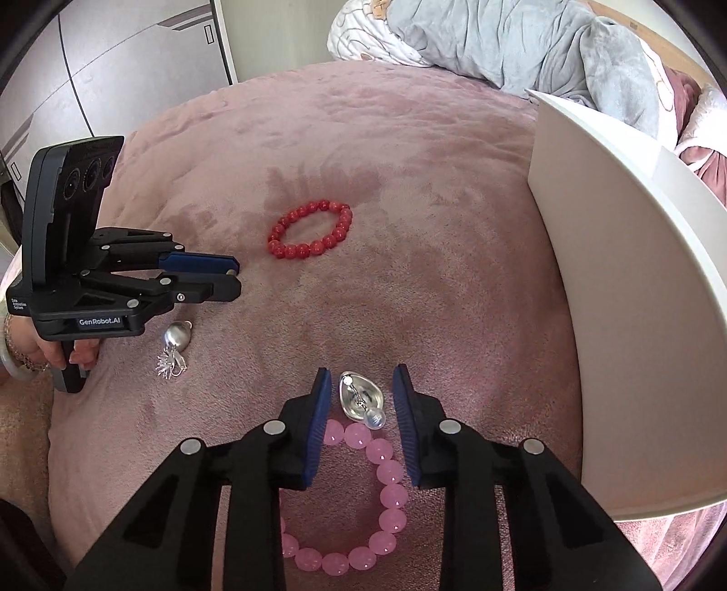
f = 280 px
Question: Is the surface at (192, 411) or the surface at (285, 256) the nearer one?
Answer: the surface at (192, 411)

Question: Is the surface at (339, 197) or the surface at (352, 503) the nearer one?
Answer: the surface at (352, 503)

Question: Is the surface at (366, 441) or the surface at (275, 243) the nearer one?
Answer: the surface at (366, 441)

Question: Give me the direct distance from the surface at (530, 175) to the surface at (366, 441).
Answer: about 0.265 m

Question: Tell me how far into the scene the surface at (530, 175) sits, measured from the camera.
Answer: about 0.216 m

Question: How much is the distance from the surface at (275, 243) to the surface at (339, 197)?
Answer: about 0.071 m

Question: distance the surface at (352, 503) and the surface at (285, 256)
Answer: about 0.157 m

